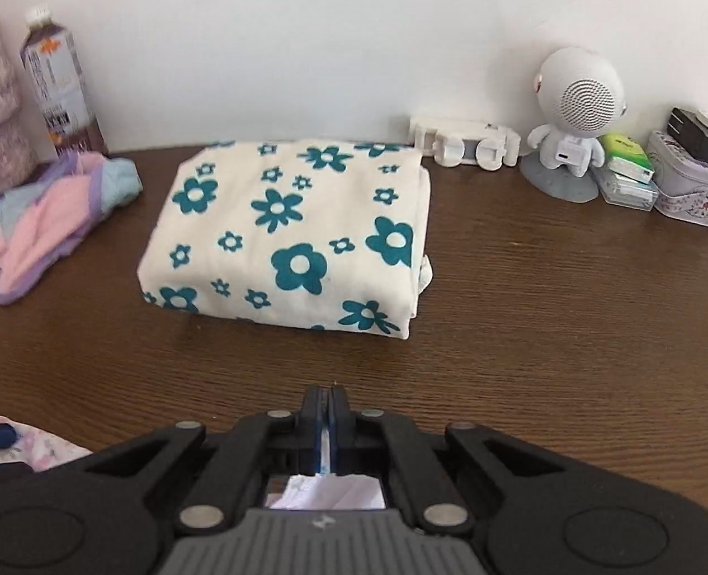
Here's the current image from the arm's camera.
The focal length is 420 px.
Looking at the spot at (x=623, y=431) and the robot-shaped speaker at pixel (x=578, y=122), the camera sits closer to the spot at (x=623, y=431).
From the viewpoint of this photo, the spot at (x=357, y=209) is 9.2 inches away.
Straight-line distance, the robot-shaped speaker at pixel (x=578, y=122) to the spot at (x=324, y=133): 10.0 inches.
The depth of the spot at (x=401, y=367) is 9.1 inches.
Of the two, the spot at (x=324, y=133) and the spot at (x=491, y=335), the farther is the spot at (x=324, y=133).
The spot at (x=357, y=209) and the spot at (x=401, y=367) sit about 3.6 inches from each other.
